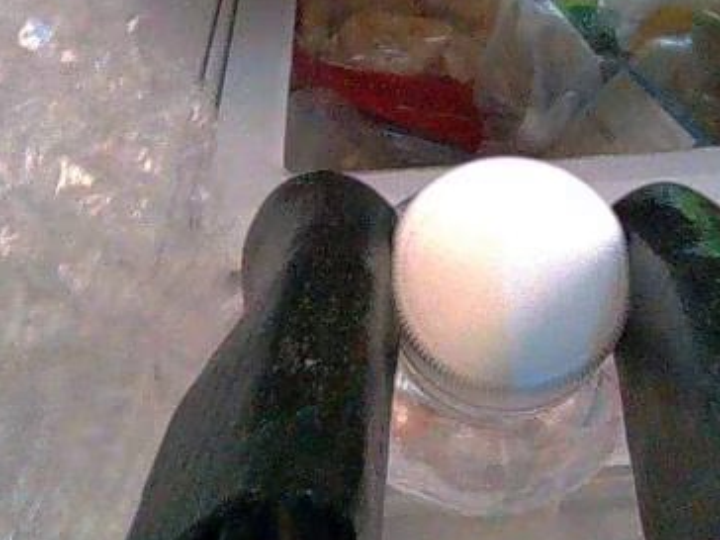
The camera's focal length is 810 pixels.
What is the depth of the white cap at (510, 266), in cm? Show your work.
True size ≈ 2.8 cm
Edge pixels: (510, 159), (510, 408)
Apparent size = 408 − 159 = 249 px
Distance = focal length × true size / apparent size = 810 × 2.8 / 249 = 9.1 cm
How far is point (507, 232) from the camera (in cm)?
8.9
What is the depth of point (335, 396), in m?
0.063
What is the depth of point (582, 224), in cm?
9.0
